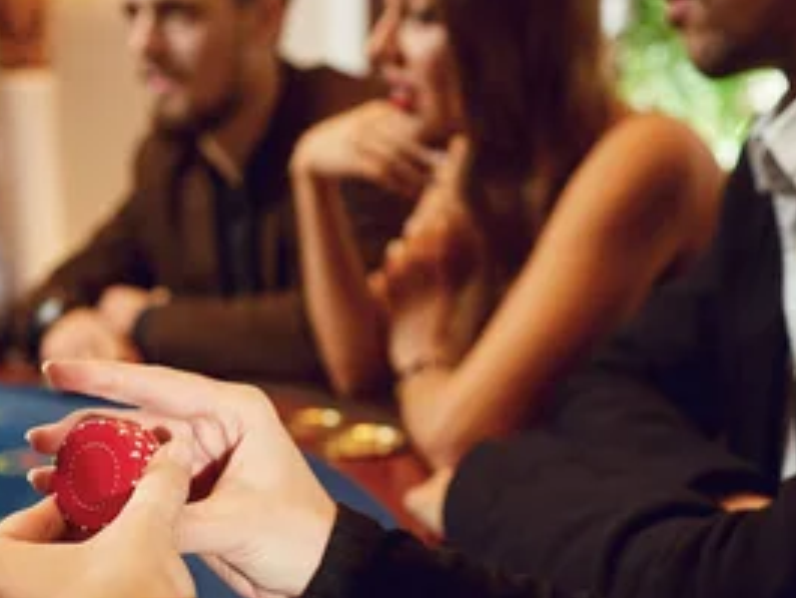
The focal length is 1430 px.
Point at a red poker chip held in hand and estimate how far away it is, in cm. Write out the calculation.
Position in the image: (100, 470)
Opposite edges: (70, 524), (127, 422)
Size in the image = sqrt((127 - 70)**2 + (524 - 422)**2) = 117 px
Actual size ~ 4.2 cm
Depth = focal length * actual size / size in the image = 1430 * 4.2 / 117 = 51.3 cm
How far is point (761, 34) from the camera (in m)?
0.72
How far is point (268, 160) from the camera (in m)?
1.51
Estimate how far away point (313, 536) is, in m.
0.53
